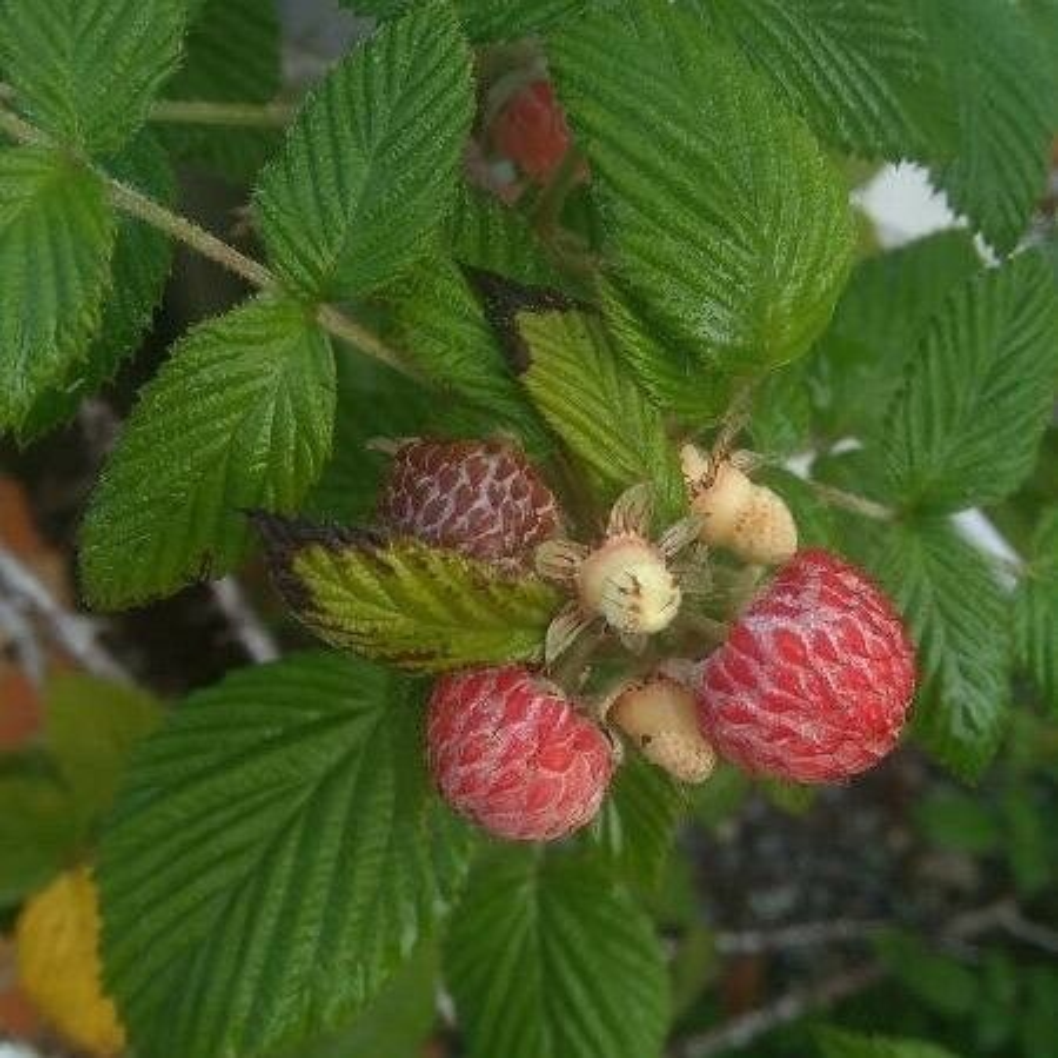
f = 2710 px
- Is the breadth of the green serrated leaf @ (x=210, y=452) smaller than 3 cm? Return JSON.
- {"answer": true}
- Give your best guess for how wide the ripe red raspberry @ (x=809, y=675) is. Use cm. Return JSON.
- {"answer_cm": 1.5}
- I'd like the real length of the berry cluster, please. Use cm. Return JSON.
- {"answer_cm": 3.7}
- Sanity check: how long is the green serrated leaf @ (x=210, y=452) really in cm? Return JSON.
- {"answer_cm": 2.6}
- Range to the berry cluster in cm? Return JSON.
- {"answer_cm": 17.7}
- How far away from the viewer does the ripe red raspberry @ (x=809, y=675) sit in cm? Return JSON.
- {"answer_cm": 17.7}
